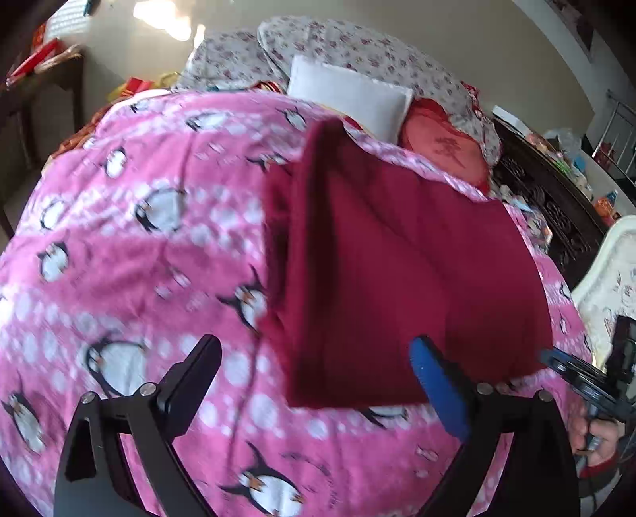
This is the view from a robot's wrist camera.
> Say how far the point at (299, 242) is from the pink penguin-print blanket near (139, 246). Answer in mm.
133
> How far is the pink penguin-print blanket near (139, 246) from where the picture was taken? Answer in mm.
160
> what is distance of the point at (473, 226) to the camera
Answer in mm.
240
> Roughly how far is the point at (136, 384) from the point at (424, 427) in the actual scene? Answer in mm.
217
> distance from camera to the point at (332, 129)? Answer in mm.
203
